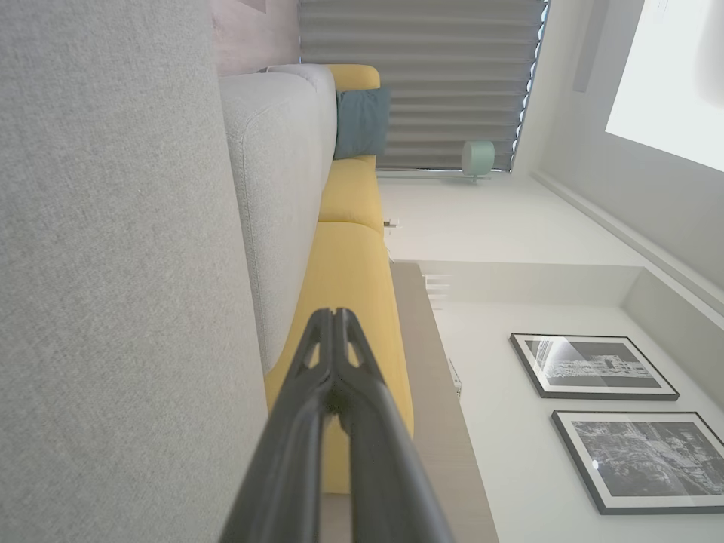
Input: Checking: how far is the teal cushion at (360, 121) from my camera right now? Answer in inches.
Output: 105.6in
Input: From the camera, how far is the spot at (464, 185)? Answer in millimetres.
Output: 3510mm
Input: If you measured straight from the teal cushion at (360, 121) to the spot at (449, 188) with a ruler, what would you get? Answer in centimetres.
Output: 109.8cm
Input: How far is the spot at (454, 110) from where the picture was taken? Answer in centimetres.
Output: 356.5cm
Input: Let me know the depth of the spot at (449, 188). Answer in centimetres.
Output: 337.0cm
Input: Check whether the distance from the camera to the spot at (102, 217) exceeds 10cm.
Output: yes
